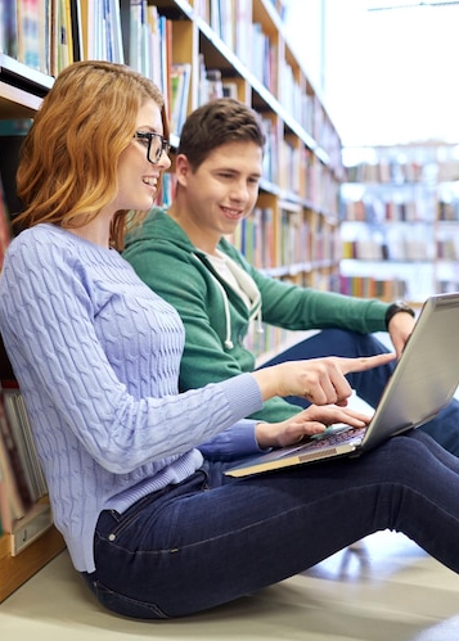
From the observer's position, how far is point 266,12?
3.28 metres

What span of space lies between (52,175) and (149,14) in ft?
2.91

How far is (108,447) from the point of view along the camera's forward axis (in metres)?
1.01

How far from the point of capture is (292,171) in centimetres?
427

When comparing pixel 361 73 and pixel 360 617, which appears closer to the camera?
pixel 360 617

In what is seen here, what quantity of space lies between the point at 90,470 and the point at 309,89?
171 inches

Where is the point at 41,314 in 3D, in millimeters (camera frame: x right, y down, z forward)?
(-244, -8, 1014)

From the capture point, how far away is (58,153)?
45.5 inches

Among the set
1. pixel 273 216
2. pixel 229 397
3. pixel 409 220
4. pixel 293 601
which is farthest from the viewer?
pixel 409 220

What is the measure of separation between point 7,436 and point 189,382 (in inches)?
13.2

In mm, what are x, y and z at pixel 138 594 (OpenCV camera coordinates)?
(-130, 390, 1128)

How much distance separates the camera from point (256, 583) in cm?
112

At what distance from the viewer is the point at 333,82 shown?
7708 mm

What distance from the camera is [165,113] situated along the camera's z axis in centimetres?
134

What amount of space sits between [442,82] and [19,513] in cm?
717

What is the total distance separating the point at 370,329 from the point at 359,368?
2.38 feet

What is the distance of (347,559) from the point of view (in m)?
1.49

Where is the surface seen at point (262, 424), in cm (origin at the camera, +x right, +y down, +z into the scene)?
(6, 18, 138)

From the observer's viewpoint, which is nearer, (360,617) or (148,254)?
(360,617)

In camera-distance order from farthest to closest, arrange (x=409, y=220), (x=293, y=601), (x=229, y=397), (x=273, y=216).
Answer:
1. (x=409, y=220)
2. (x=273, y=216)
3. (x=293, y=601)
4. (x=229, y=397)

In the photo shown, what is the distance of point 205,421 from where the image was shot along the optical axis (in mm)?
1069

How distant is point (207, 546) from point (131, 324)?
33 cm

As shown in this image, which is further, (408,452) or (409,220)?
(409,220)
